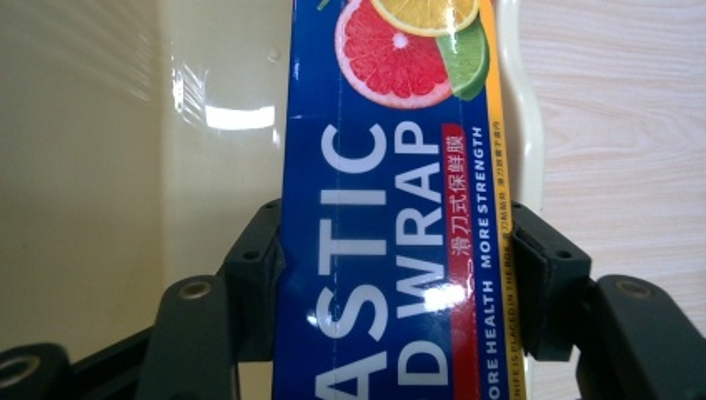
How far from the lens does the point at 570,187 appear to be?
0.311 meters

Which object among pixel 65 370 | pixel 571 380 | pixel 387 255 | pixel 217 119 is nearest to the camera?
pixel 65 370

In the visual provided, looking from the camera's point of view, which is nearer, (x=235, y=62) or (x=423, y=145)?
(x=423, y=145)

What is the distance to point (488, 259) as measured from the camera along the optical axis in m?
0.083

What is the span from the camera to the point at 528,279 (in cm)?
7.9

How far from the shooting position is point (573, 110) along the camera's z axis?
30.4cm

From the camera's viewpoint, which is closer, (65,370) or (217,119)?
(65,370)

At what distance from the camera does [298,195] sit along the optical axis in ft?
0.276

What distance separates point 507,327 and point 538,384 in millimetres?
310

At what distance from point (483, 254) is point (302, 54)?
0.216 feet

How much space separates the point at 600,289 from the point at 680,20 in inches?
15.64

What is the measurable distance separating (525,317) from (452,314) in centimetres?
1.7

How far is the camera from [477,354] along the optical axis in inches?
3.07

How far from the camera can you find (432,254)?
0.082 m

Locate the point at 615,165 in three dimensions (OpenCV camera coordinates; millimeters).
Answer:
(234, -31, 320)

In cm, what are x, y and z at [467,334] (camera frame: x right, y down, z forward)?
(2.5, 2.9, 7.9)

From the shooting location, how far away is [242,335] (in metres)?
0.076
